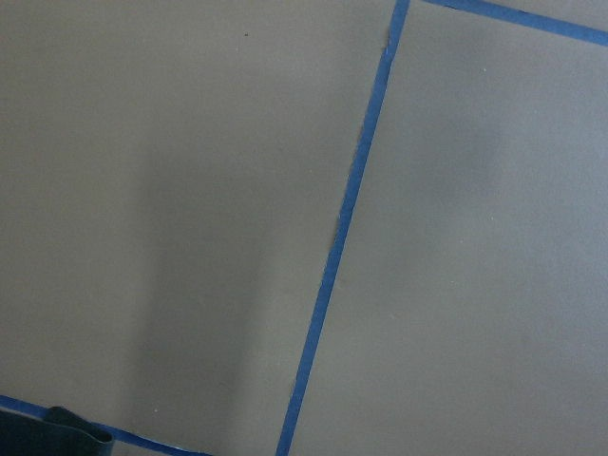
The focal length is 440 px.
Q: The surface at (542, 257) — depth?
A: 33.6cm
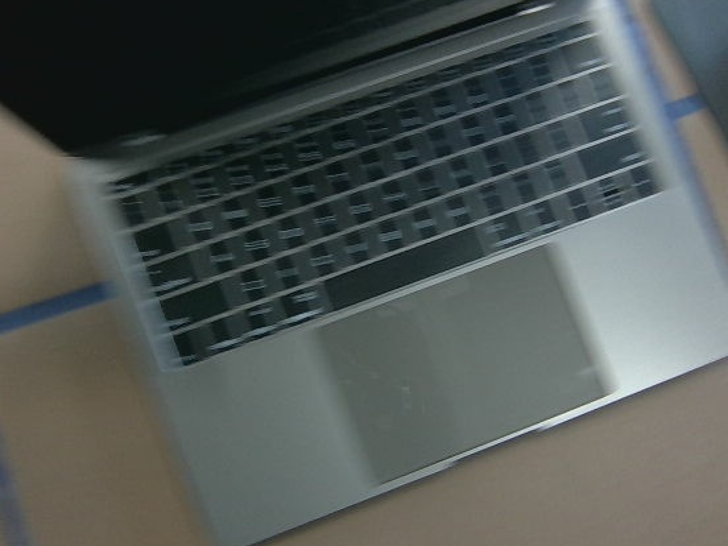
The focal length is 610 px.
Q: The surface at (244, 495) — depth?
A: 30.9cm
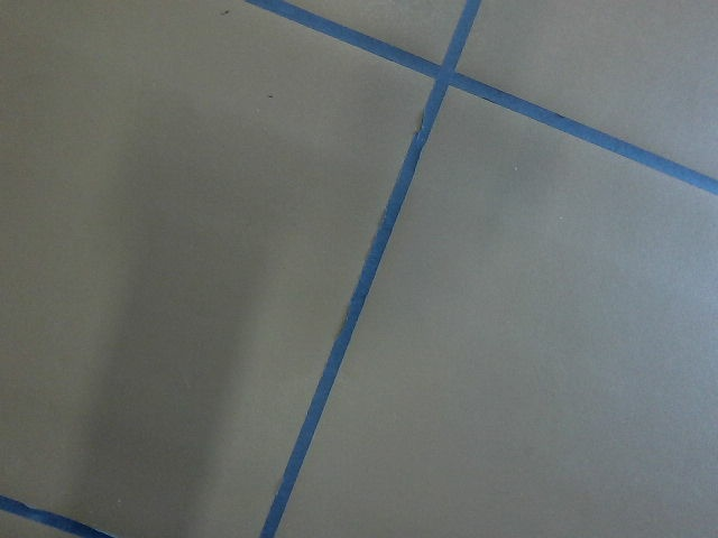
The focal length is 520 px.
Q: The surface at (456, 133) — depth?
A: 37.1cm
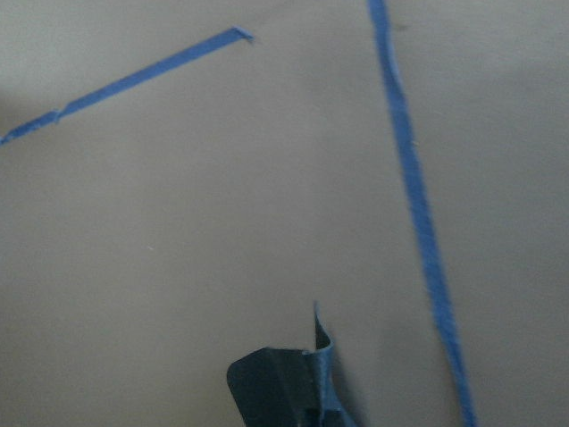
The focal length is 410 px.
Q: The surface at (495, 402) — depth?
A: 19.8cm
